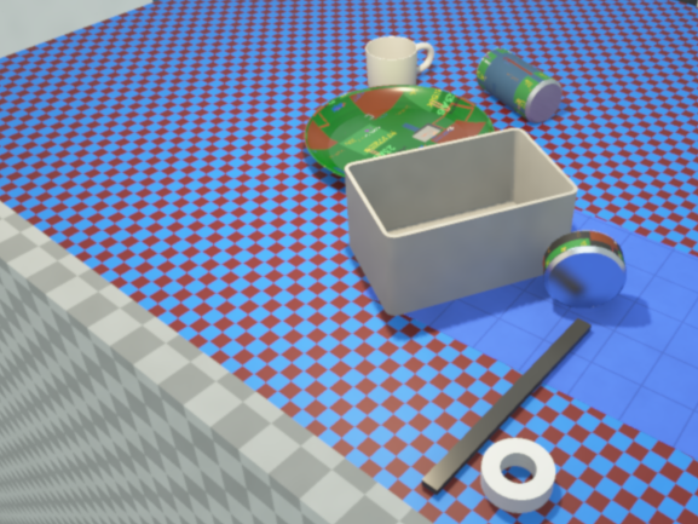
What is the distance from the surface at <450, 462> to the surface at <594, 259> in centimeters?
26 cm

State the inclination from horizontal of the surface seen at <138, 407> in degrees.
90°

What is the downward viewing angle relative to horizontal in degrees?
40°

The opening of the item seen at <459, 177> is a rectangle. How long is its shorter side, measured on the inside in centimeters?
13 cm

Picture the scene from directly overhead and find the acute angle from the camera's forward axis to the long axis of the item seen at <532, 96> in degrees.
28°

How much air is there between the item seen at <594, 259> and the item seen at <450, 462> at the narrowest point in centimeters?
2 cm

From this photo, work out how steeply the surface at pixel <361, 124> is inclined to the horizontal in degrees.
0°

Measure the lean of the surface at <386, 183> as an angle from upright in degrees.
0°

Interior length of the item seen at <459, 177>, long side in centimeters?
21 cm

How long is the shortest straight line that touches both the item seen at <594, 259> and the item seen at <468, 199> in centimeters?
2 cm

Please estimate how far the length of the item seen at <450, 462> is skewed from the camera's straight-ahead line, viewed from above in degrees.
45°

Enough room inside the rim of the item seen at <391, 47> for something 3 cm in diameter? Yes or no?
yes

